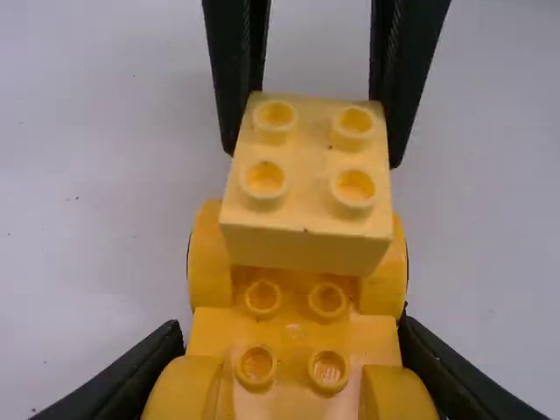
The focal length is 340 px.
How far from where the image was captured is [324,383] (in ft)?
0.243

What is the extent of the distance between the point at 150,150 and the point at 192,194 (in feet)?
0.114

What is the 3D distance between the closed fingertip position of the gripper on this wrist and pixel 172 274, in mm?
47

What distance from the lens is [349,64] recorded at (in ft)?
0.654

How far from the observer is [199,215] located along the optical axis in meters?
0.092

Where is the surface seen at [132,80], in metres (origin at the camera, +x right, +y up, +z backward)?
(-0.086, 0.073, -0.188)

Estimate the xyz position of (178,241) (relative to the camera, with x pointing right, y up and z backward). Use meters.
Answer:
(-0.040, -0.010, -0.124)

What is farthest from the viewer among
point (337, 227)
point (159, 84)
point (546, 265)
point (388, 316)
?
point (159, 84)

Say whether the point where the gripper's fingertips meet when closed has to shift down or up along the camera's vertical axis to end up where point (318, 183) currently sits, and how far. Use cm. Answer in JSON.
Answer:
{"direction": "up", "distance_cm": 4.0}

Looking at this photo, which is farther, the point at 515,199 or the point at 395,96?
the point at 515,199

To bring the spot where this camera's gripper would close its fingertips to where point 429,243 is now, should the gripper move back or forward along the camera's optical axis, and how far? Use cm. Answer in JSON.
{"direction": "forward", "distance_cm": 2.9}

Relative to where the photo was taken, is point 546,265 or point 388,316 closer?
point 388,316

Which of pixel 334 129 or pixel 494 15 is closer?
pixel 334 129

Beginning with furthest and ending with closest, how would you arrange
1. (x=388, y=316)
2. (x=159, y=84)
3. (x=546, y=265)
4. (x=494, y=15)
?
1. (x=494, y=15)
2. (x=159, y=84)
3. (x=546, y=265)
4. (x=388, y=316)

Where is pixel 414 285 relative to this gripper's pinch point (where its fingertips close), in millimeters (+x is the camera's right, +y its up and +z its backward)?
(42, 10, -19)

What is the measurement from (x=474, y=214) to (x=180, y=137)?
0.131 m

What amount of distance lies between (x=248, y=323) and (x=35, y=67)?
209 mm

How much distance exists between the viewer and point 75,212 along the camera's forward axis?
5.21 inches

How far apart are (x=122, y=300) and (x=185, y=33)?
183mm

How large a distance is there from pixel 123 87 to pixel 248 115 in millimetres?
144

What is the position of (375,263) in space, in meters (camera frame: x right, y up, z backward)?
(0.018, -0.010, -0.069)

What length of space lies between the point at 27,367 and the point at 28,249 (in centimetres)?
4.3

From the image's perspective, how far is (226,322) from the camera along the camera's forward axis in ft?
0.273

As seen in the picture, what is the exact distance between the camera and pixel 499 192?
13.9 cm

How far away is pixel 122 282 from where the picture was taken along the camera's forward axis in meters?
0.114

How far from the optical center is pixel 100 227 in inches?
5.03

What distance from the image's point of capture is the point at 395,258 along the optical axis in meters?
0.085
